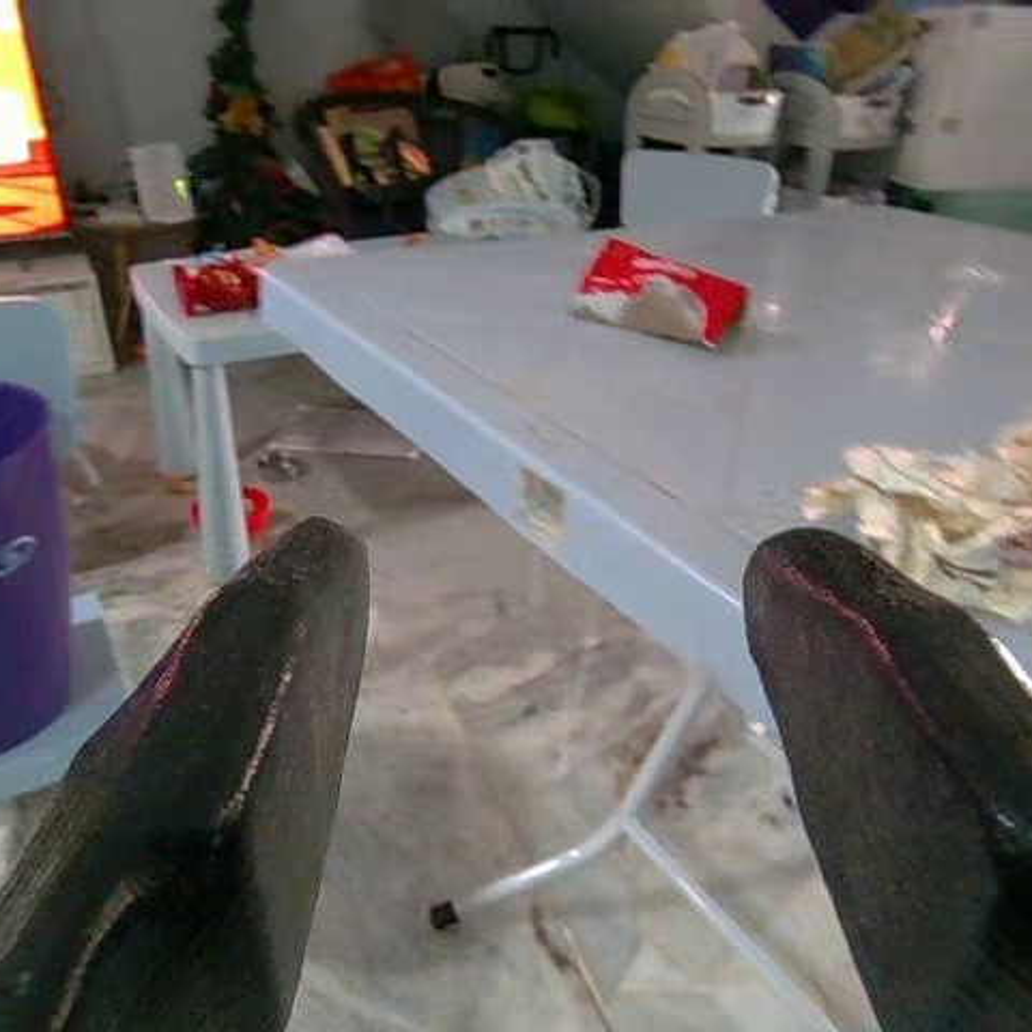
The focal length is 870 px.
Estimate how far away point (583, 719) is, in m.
1.268
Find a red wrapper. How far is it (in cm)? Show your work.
Position in the image: (633, 289)
Edge pixels: (586, 274), (745, 313)
Size in pixels = √((745 - 586)² + (313 - 274)²) = 164 px
True size ≈ 10.4 cm
Distance from the camera = focal length × true size / size in pixels = 870 × 10.4 / 164 = 55.2 cm
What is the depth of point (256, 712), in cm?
6.3
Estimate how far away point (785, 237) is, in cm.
83.1
